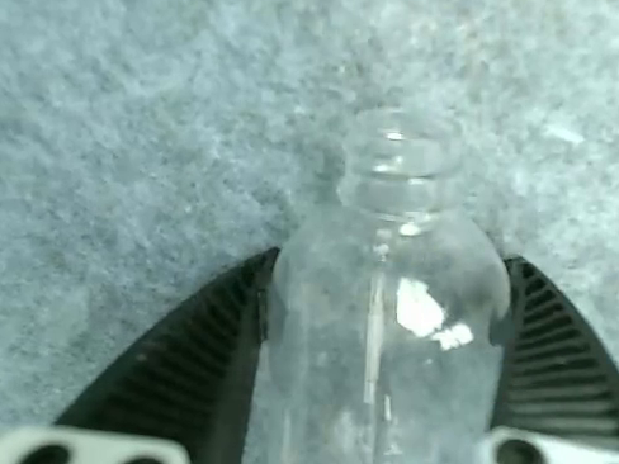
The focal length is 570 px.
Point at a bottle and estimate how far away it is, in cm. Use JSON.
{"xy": [391, 290], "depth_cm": 10.6}
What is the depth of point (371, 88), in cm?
10.8
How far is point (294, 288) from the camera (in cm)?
10.9
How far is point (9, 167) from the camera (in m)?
0.114
